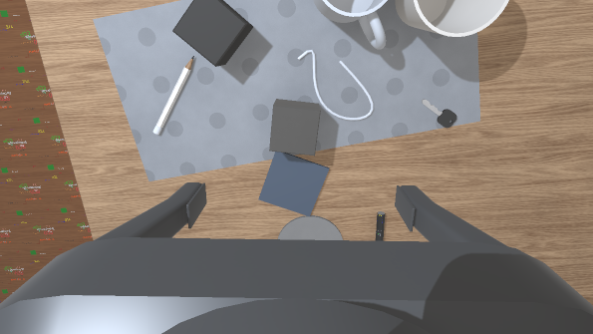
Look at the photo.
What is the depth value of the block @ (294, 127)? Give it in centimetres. The distance from the camera to the block @ (294, 127) comes out to 38.9 cm.
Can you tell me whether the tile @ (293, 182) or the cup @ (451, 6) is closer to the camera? Between the tile @ (293, 182) and the cup @ (451, 6), the one more in the foreground is the cup.
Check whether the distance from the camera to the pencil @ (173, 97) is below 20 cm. No.
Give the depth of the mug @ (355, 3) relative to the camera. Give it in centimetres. From the lens, the mug @ (355, 3) is about 39.2 cm away.
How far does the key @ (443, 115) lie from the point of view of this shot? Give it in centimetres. Seen from the camera, the key @ (443, 115) lies at a depth of 43.1 cm.
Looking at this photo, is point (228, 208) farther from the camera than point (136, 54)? Yes.
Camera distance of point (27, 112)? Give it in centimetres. The camera sees point (27, 112) at a depth of 123.3 cm.
